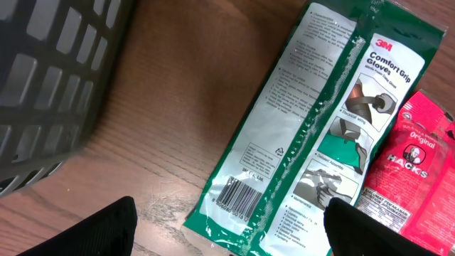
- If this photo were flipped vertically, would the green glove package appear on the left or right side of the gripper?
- right
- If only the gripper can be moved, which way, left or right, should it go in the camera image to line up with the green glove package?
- right
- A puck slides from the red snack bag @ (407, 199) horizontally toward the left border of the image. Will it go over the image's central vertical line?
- yes
